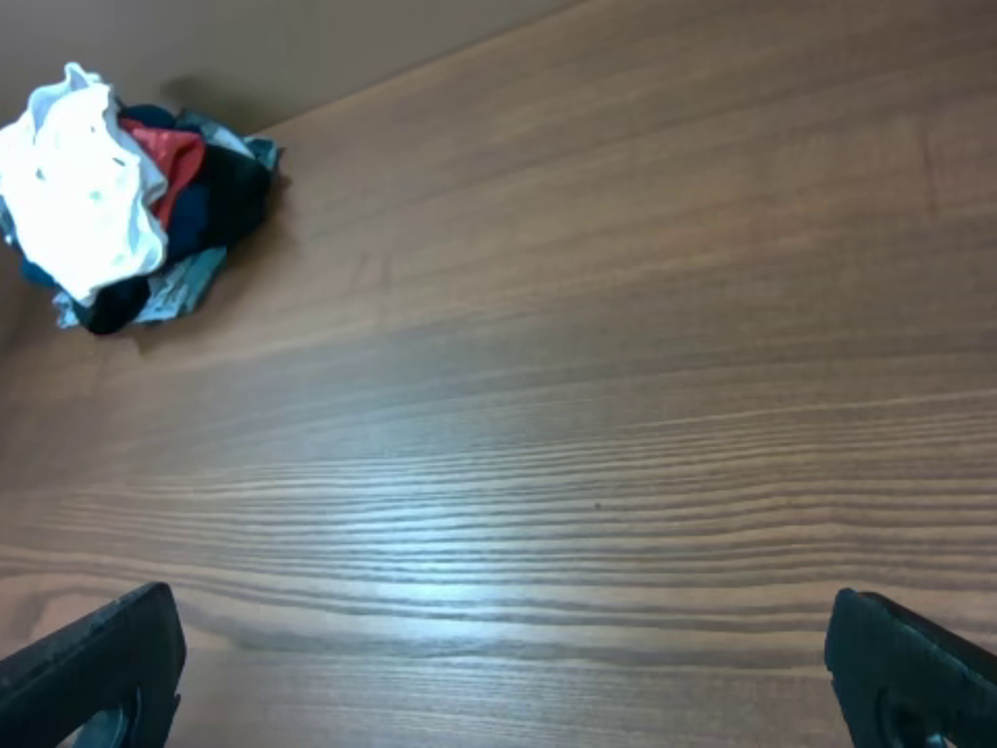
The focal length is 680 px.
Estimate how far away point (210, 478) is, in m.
0.604
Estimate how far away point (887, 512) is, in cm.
35.4
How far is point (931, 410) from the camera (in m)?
0.368
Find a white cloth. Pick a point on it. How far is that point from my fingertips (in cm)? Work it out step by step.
Where the fingertips would meet: pixel (517, 619), depth: about 9.5 cm
White cloth: pixel (79, 183), depth: about 67.0 cm
Ahead = object depth - fingertip depth = 67.0 - 9.5 = 57.5 cm
Right of the fingertips: about -44.0 cm
Down from the fingertips: about -22.4 cm
Total distance = sqrt(ahead^2 + right^2 + down^2) = sqrt(57.5^2 + (-44.0)^2 + (-22.4)^2) = 75.8 cm
